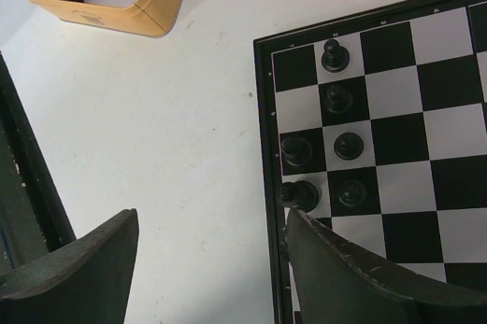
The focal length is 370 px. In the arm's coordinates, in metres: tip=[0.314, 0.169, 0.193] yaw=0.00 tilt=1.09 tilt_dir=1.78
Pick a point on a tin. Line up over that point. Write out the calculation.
Tin: at (109, 10)
Going straight down, the gripper lands at: (293, 225)
Gap right in the image ~ -0.153 m
Gap up in the image ~ 0.204 m
Image right, in the arm's axes = (cos(yaw), sin(yaw)) = (cos(0.00), sin(0.00)) = (1.000, 0.000)
Image up, in the arm's axes = (-sin(yaw), cos(yaw)) = (0.000, 1.000)
Move = gap right * image right + gap up * image up = -0.153 * (1.000, 0.000) + 0.204 * (0.000, 1.000) = (-0.153, 0.204) m
New position = tip + move = (0.314, 0.169) + (-0.153, 0.204) = (0.161, 0.373) m
Length of the move = sqrt((-0.153)**2 + 0.204**2) = 0.255 m
Lined up before the move (within 0.02 m)? 0.255 >= 0.02, so no
